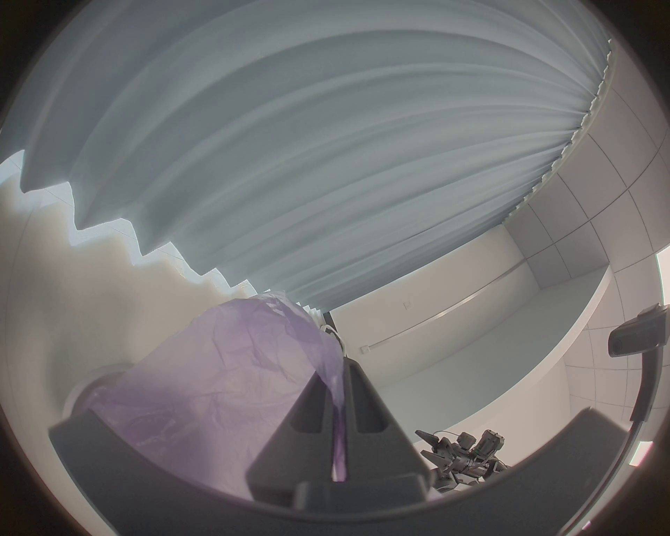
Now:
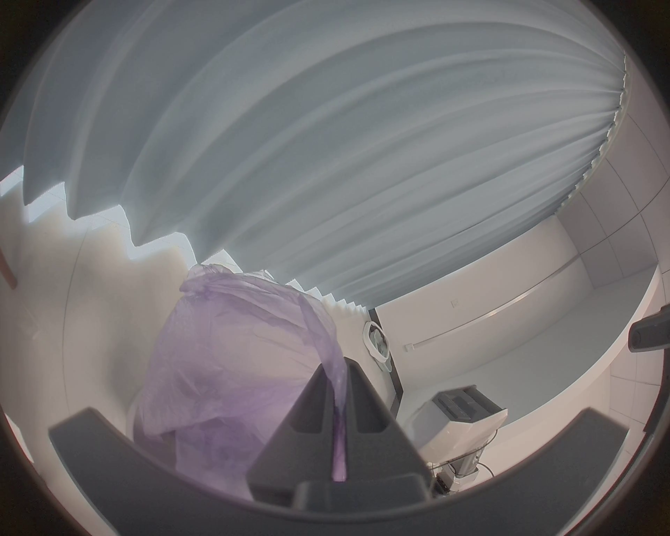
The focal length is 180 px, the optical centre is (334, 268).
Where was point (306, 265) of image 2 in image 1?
[259, 263]
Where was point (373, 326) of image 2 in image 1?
[328, 329]
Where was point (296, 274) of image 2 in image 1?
[248, 273]
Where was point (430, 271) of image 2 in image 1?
[383, 274]
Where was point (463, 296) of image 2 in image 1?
[414, 298]
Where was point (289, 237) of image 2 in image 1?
[242, 231]
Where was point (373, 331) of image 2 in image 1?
[329, 334]
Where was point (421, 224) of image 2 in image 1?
[376, 226]
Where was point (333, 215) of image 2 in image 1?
[290, 209]
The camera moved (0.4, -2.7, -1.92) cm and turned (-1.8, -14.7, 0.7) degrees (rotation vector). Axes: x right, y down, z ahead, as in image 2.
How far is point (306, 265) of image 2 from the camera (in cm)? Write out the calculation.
Match in image 1: (259, 263)
Lens distortion: small
Corrected for the turn = (259, 263) rotated by (1.8, 14.7, -0.7) degrees = (309, 258)
Shift in y = 258 - 265 = -7 px, too small to triangulate
Depth ≈ 75.1 cm
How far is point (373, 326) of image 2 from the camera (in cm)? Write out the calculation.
Match in image 1: (328, 329)
Lens distortion: small
Corrected for the turn = (328, 329) rotated by (1.8, 14.7, -0.7) degrees = (375, 324)
Shift in x = 375 - 373 = 2 px, too small to triangulate
Depth ≈ 182.4 cm
